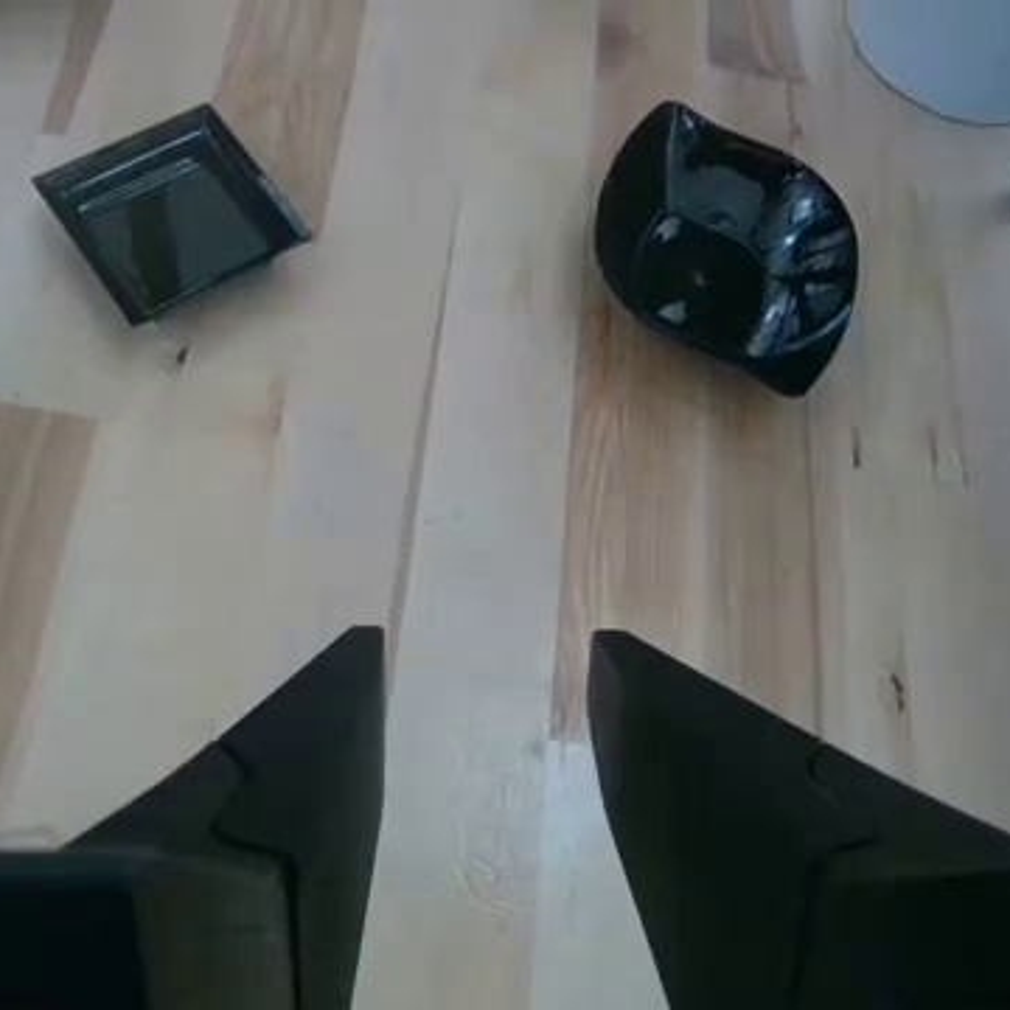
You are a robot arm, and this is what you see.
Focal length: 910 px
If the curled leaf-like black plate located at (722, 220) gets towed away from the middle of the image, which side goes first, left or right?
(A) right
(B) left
(A) right
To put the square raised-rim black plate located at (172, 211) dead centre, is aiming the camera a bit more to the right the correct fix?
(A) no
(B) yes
(A) no
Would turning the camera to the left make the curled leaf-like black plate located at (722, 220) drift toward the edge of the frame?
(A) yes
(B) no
(A) yes
